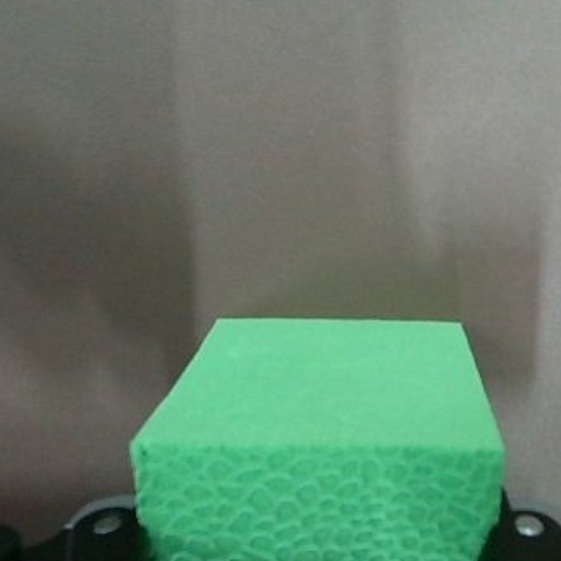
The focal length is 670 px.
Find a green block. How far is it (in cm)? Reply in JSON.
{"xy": [320, 462], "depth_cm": 11.0}
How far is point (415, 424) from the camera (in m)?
0.12
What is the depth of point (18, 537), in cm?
11.0
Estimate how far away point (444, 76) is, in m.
0.15
